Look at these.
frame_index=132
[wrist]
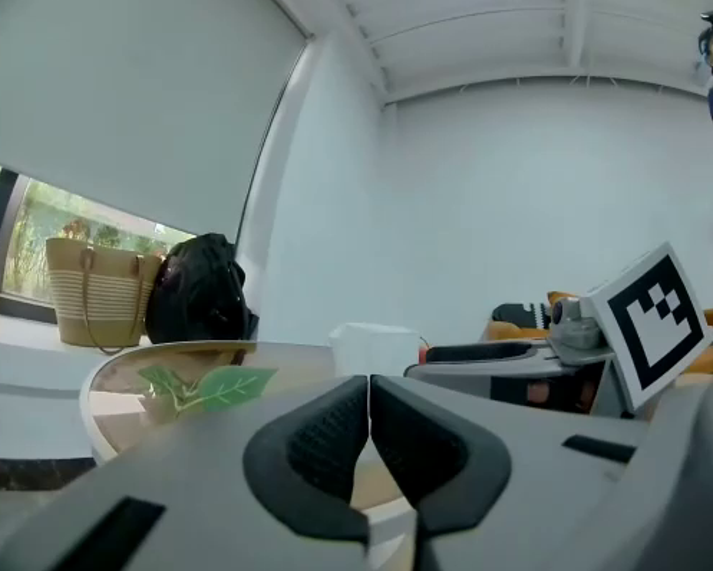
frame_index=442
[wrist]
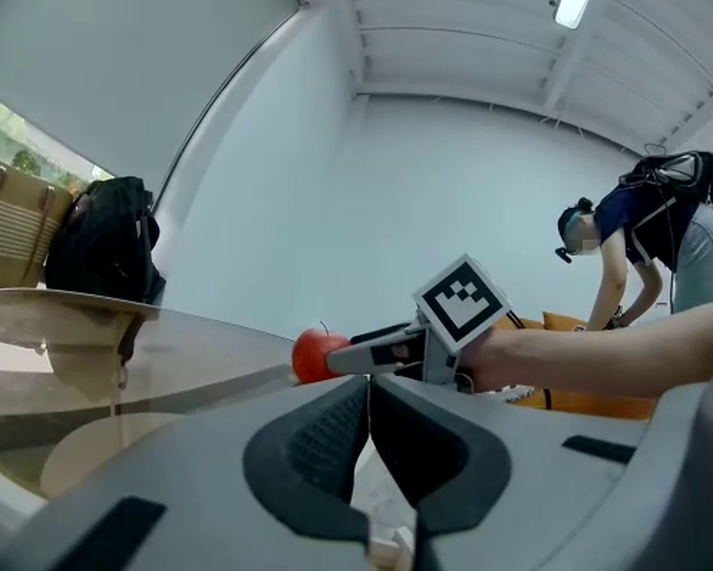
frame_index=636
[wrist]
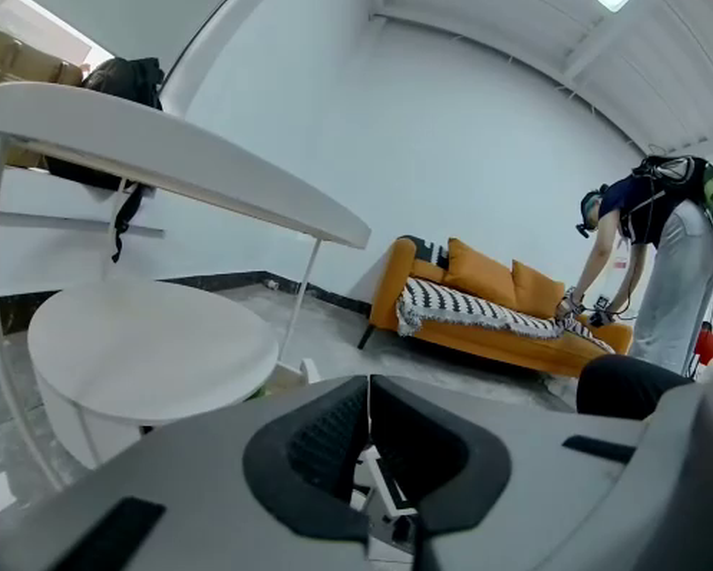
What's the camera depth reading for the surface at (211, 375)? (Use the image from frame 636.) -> About 265 millimetres.
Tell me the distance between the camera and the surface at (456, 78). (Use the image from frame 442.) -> About 1556 millimetres.
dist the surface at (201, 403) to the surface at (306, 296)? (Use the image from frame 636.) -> About 1445 millimetres.
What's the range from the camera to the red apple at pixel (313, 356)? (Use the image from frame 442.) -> About 259 millimetres.
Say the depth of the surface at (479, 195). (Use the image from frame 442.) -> About 1530 millimetres.
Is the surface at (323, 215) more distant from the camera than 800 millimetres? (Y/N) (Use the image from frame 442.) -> Y.
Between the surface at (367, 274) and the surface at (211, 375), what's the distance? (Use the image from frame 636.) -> About 1398 millimetres.
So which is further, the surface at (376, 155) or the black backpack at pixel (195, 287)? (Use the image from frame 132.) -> The surface at (376, 155).
